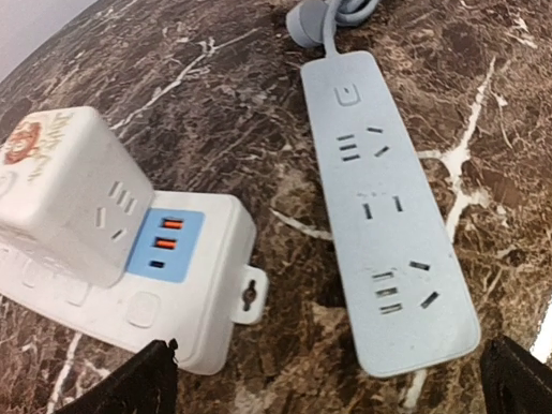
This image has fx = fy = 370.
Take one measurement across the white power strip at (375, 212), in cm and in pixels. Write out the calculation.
Physical size ≈ 4.3 cm
Endpoints: (330, 223), (433, 198)
Size in pixels = √((433 - 330)² + (223 - 198)²) = 106 px
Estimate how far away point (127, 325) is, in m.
0.127
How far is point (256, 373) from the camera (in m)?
0.138
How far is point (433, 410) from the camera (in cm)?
11.9
